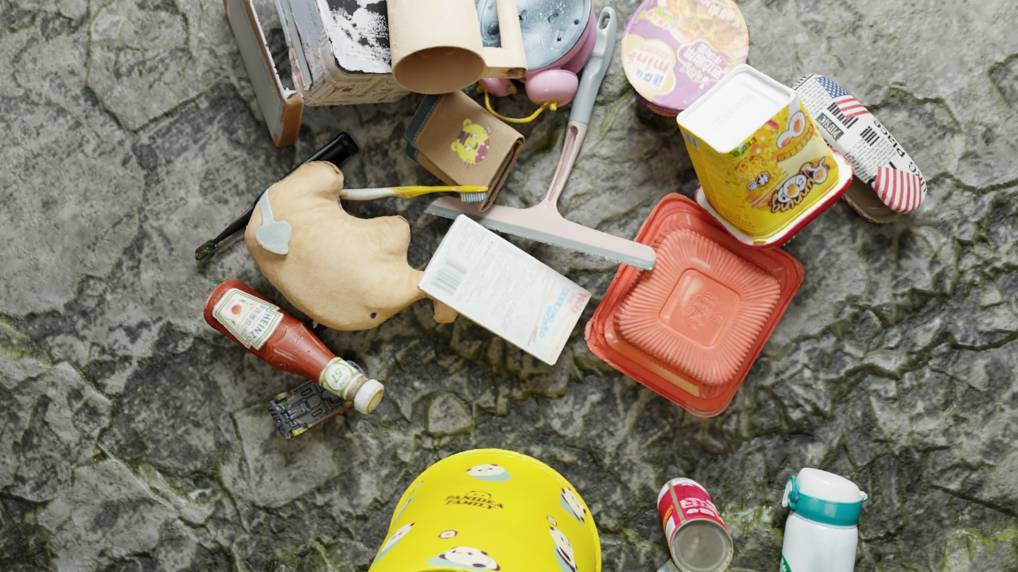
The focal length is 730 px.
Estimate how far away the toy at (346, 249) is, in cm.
74.2
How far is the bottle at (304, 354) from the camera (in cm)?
74.7
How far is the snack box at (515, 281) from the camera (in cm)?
72.5
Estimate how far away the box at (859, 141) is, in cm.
68.5
